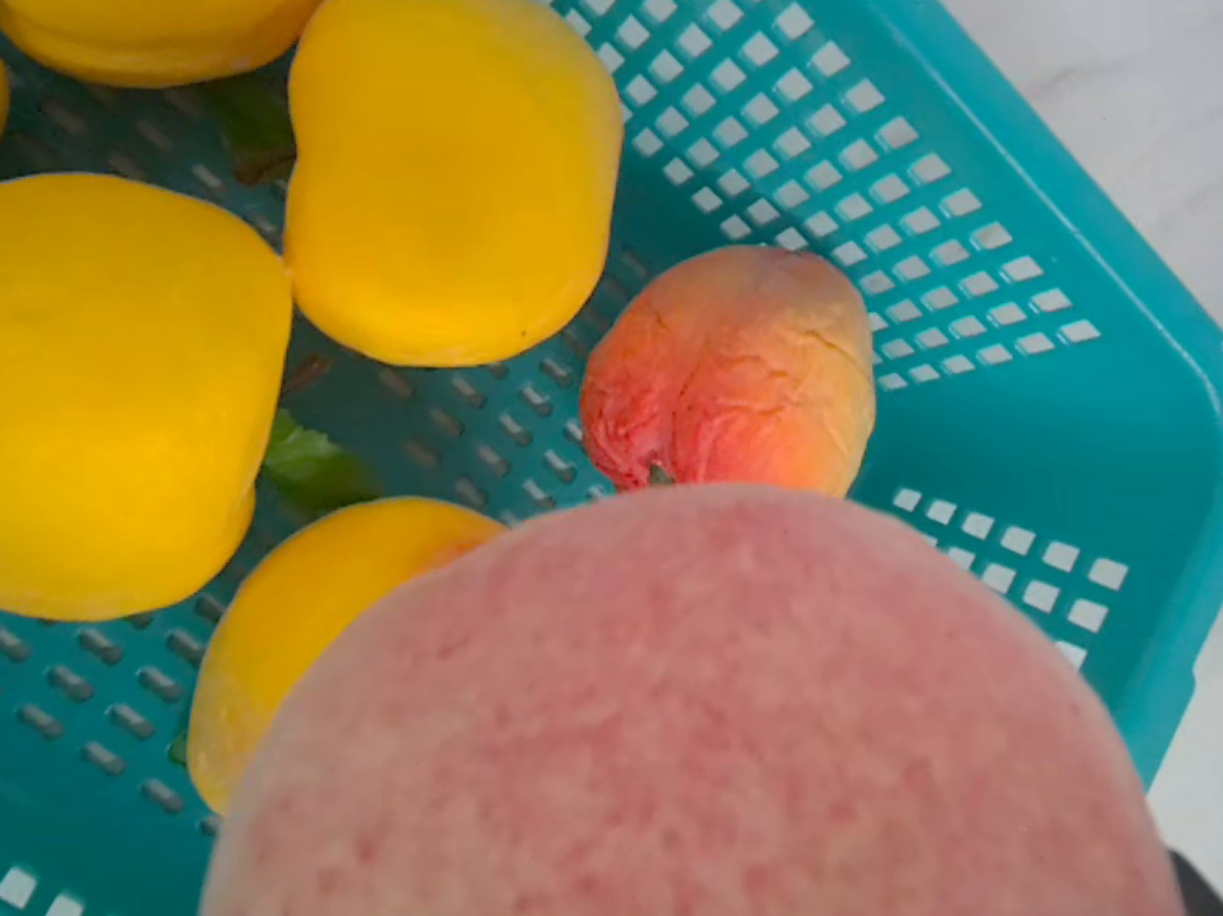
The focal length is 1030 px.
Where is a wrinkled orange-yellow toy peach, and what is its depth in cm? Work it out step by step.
Position in the image: (726, 392)
Edges: (588, 364), (872, 372)
Apparent size = √((872 − 588)² + (372 − 364)²) = 284 px
Actual size ≈ 6.4 cm
Depth = focal length × actual size / apparent size = 1030 × 6.4 / 284 = 23.2 cm
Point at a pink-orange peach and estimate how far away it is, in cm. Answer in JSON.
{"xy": [696, 893], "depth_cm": 6.0}
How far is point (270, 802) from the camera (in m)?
0.07
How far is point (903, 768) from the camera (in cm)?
6.6
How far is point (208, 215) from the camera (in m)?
0.19
